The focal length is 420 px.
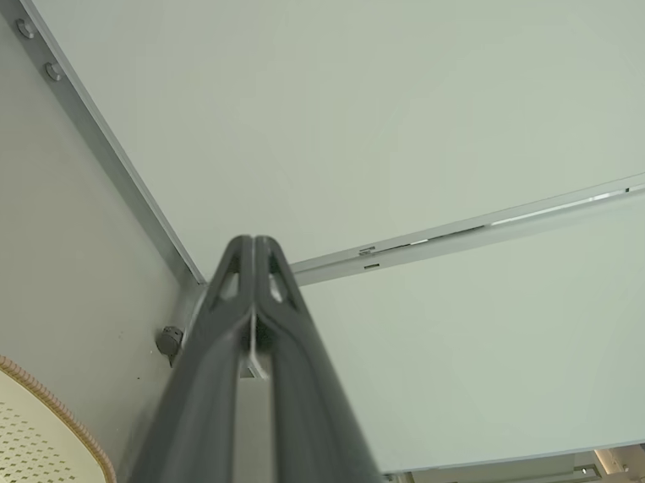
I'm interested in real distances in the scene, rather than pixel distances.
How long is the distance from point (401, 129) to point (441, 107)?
0.074 meters

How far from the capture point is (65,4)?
1.988 feet

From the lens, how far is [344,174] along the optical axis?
0.844m

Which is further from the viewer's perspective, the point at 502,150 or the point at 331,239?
the point at 331,239

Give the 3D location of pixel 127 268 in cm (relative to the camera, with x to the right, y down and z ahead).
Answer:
(-40.5, 5.8, 82.0)

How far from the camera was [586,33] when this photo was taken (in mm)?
713

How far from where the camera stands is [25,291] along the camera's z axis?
559 millimetres

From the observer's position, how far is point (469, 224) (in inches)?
36.88

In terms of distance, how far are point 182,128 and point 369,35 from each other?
36.8 cm

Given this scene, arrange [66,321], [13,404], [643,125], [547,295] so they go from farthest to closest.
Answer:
[547,295], [643,125], [66,321], [13,404]

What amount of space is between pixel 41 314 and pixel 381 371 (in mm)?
913

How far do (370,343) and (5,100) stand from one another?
99.3 centimetres

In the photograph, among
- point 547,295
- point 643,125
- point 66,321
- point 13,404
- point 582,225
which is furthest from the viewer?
point 547,295

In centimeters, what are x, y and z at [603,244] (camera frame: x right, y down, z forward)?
(58.5, 0.5, 98.5)

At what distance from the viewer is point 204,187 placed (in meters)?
0.842

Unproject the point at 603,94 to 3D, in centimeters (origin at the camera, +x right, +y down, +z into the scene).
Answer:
(47.2, -25.0, 78.0)

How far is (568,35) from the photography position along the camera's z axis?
2.335 feet

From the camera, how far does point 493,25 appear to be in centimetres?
69.4

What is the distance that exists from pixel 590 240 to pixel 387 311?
1.468 ft

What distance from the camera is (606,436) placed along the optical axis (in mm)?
1451

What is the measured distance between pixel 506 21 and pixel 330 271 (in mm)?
584

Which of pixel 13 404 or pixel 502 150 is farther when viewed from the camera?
pixel 502 150

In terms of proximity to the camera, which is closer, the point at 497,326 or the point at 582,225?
the point at 582,225
